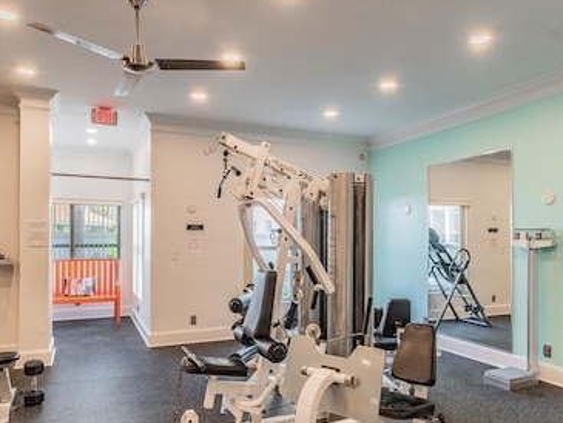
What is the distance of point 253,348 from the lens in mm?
3279

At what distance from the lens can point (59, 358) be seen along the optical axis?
4849 millimetres

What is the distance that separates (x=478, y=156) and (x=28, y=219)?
16.2 feet

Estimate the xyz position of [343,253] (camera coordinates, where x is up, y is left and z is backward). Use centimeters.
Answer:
(-34, -49, -348)

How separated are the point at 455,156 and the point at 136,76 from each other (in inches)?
155

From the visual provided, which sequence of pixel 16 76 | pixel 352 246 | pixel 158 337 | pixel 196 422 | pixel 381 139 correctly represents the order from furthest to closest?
pixel 381 139
pixel 158 337
pixel 16 76
pixel 352 246
pixel 196 422

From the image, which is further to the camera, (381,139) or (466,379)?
(381,139)

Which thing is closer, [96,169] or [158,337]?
[158,337]

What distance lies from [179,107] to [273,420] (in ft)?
11.7

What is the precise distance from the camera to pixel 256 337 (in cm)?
314

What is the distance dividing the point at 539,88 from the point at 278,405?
3797mm

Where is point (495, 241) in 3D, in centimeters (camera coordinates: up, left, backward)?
(-35, -239, -491)

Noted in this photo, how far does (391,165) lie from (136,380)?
4351mm

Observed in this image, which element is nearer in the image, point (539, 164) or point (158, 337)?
point (539, 164)

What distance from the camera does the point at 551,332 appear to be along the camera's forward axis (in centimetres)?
413

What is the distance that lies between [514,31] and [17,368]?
5.39 meters

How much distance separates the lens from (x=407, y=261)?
5.98 metres

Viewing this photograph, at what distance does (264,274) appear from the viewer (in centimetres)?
325

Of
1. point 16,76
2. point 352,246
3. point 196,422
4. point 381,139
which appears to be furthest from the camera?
point 381,139

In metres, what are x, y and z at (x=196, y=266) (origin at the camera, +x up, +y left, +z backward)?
(-0.71, 1.08, -5.60)

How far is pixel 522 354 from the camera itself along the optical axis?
4.38 m

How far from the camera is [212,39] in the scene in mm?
3387

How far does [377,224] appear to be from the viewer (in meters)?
6.65
